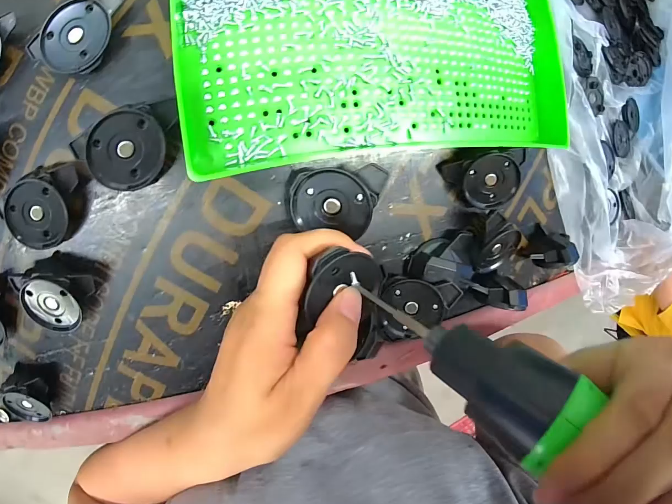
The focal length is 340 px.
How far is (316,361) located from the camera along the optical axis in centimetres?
14.0

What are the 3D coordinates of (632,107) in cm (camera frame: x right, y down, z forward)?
(35.7, -18.3, 26.2)

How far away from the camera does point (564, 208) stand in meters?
0.25

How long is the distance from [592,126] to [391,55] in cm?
19.6

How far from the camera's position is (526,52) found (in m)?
0.19

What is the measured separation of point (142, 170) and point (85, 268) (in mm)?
72

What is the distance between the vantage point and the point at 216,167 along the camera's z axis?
16.1 cm

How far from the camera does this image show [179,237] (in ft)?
0.58

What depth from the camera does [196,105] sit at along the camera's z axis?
15.0 cm

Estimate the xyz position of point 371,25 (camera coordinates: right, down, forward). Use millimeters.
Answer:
(20, -129, 160)

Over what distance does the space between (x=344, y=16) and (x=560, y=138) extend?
0.19 m

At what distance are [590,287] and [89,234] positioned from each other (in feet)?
1.40

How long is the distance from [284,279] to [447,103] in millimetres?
146

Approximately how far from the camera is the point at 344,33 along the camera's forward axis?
15.8 centimetres

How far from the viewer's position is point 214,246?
0.19 m

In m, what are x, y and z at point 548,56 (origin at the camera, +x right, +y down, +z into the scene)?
(0.165, -0.156, 0.194)

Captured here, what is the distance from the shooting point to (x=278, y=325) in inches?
5.61

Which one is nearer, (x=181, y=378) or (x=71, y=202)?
(x=71, y=202)

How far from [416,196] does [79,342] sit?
0.24 metres
